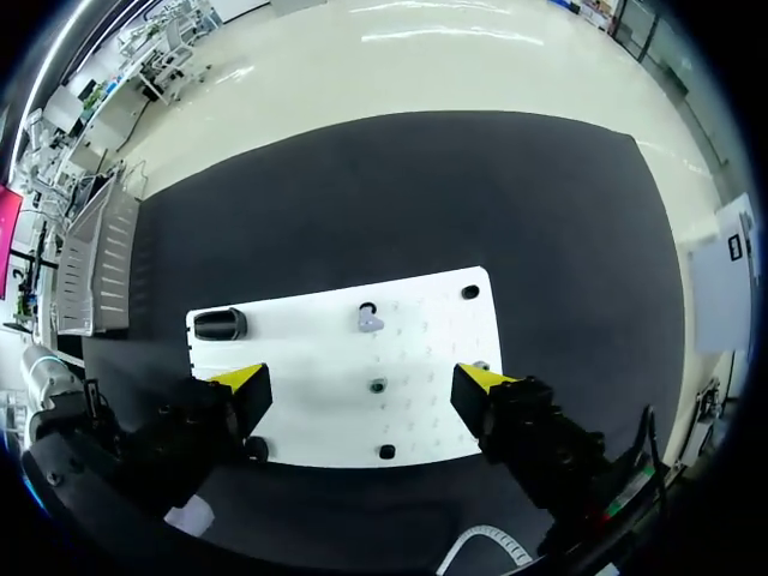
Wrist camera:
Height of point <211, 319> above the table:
29 mm.
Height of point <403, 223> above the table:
0 mm.
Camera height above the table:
200 mm.
